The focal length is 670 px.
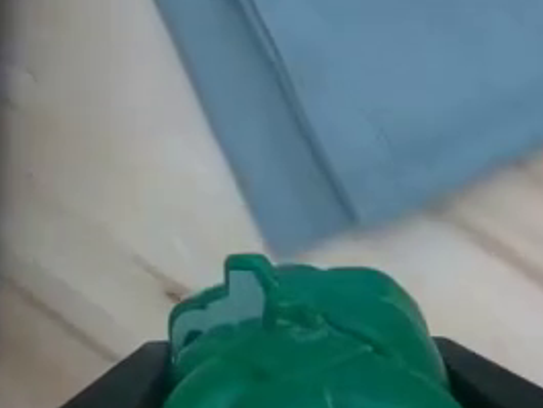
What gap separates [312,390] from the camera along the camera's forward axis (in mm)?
77

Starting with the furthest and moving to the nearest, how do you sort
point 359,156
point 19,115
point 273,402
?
point 19,115 > point 359,156 > point 273,402

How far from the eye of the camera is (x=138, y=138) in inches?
7.28

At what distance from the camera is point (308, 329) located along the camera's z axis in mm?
86

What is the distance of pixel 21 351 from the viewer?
0.180m

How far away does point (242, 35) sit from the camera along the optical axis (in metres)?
0.180

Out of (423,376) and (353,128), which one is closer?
(423,376)

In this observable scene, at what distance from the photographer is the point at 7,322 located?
0.181m

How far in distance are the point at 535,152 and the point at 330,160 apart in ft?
0.175

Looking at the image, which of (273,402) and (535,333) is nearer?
(273,402)

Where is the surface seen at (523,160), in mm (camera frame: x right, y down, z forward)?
(64, -11, 175)

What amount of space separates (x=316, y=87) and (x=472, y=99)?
1.49 inches

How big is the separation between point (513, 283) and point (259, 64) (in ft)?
0.285

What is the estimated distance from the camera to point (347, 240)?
17.7 cm

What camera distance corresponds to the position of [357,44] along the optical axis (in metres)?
0.172

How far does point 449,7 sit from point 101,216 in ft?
0.348

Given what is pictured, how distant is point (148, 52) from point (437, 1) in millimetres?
78

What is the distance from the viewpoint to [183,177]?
182 millimetres

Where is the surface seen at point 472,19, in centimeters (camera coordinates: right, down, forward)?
(4.9, -4.5, 17.0)

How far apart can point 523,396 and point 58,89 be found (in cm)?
15.2

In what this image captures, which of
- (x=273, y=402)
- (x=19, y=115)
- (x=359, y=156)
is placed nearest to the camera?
(x=273, y=402)

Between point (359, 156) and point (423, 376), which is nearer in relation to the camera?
point (423, 376)

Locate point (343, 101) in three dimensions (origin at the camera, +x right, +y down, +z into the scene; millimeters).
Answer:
(18, -25, 169)
